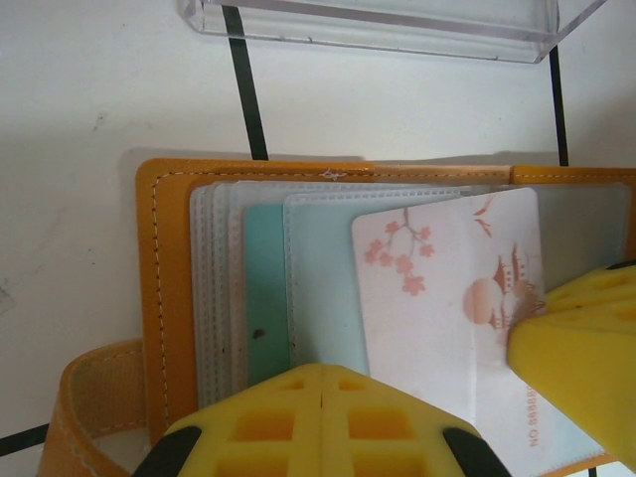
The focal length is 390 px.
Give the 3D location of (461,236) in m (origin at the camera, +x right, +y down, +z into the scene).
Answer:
(0.038, -0.001, 0.103)

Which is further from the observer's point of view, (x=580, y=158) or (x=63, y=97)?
(x=580, y=158)

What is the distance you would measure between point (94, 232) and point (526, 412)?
13.0 cm

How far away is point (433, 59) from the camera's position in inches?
4.32

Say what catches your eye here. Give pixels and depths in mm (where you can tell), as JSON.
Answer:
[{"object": "turquoise card", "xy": [265, 288], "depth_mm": 89}, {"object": "card holder", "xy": [164, 299], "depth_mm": 87}, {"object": "white card", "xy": [447, 299], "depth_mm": 103}, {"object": "clear plastic tray", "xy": [397, 24]}]

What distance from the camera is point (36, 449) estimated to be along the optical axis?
0.282 ft

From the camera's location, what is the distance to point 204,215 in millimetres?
86

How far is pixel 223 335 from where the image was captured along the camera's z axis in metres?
0.089

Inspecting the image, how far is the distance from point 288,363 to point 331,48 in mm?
79

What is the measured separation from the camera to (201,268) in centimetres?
8.6

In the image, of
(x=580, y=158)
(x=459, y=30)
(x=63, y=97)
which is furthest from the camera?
(x=580, y=158)

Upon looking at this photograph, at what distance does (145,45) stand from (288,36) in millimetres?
33

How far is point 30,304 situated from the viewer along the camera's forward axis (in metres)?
0.083

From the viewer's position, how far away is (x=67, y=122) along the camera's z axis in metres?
0.083

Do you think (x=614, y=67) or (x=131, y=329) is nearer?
(x=131, y=329)

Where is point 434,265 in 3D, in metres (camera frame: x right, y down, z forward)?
(0.030, 0.006, 0.101)

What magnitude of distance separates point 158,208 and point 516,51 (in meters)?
0.112

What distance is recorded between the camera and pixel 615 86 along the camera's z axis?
0.437ft
